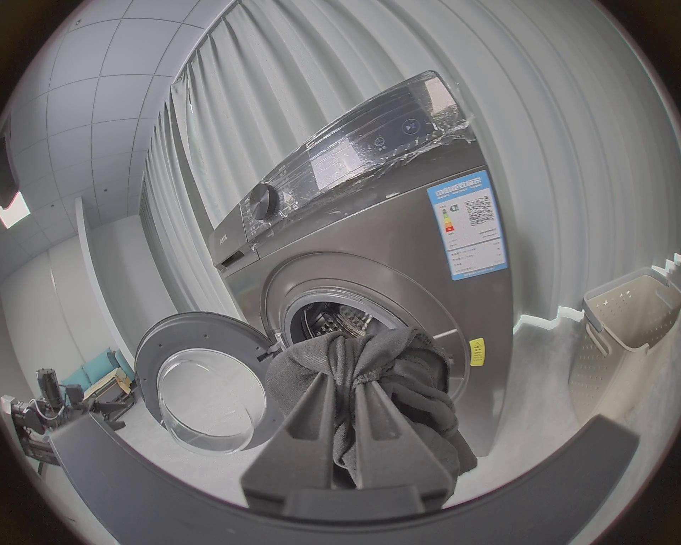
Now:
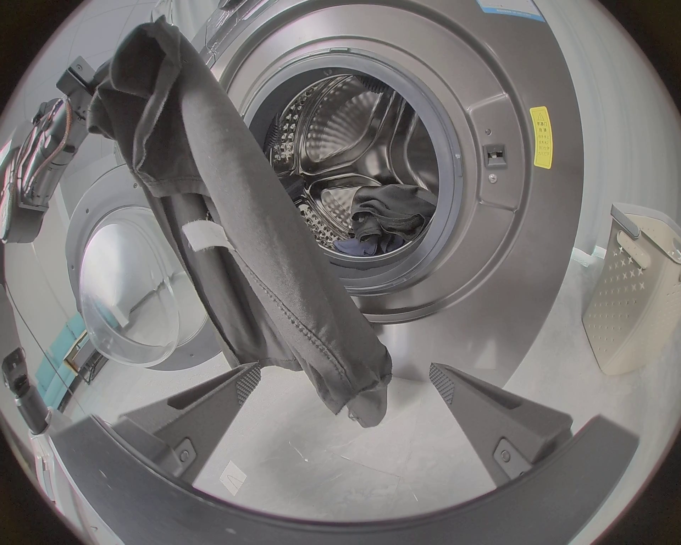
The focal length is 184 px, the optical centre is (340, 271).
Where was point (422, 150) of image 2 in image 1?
hidden
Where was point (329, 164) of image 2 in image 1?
hidden
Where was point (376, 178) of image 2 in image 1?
hidden
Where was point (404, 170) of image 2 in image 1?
hidden
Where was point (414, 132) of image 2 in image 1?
hidden
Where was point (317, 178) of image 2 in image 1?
hidden
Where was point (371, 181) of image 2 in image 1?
hidden
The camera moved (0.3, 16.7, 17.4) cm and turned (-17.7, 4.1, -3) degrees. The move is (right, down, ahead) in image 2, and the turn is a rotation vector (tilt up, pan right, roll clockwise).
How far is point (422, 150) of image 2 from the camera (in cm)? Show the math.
In image 1: hidden, so can't triangulate
Depth by eye ≈ 35.4 cm
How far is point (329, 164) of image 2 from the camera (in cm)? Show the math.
In image 1: hidden, so can't triangulate
Depth by eye ≈ 48.0 cm
